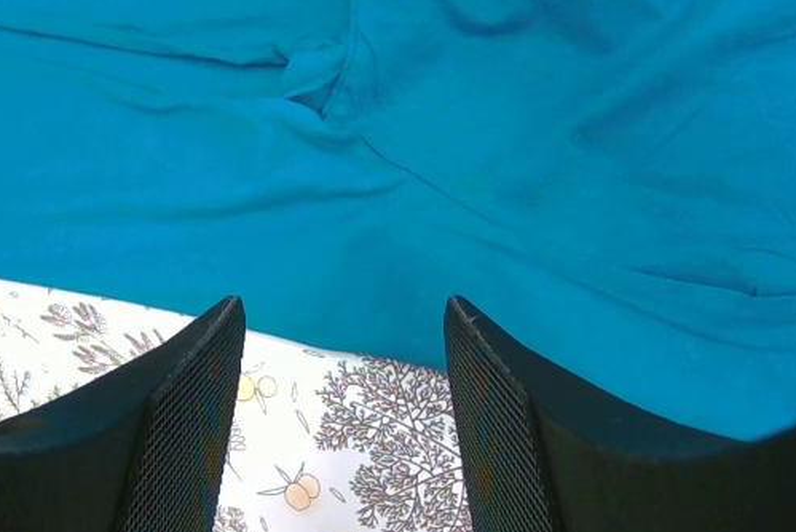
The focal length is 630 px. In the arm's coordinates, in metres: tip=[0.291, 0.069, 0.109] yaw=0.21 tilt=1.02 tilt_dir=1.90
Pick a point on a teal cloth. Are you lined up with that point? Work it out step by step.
Teal cloth: at (541, 80)
Going straight down, the gripper lands at: (389, 314)
Gap right in the image ≈ 0.058 m
Gap up in the image ≈ 0.087 m
Image right, in the arm's axes = (cos(yaw), sin(yaw)) = (cos(0.21), sin(0.21)) = (0.978, 0.208)
Image up, in the arm's axes = (-sin(yaw), cos(yaw)) = (-0.208, 0.978)
Move = gap right × image right + gap up × image up = 0.058 × (0.978, 0.208) + 0.087 × (-0.208, 0.978) = (0.039, 0.097) m
Goal = tip + move = (0.291, 0.069) + (0.039, 0.097) = (0.330, 0.166) m
Distance to move = √(0.039² + 0.097²) = 0.105 m
Lined up (within 0.02 m)? 0.105 ≥ 0.02, so no
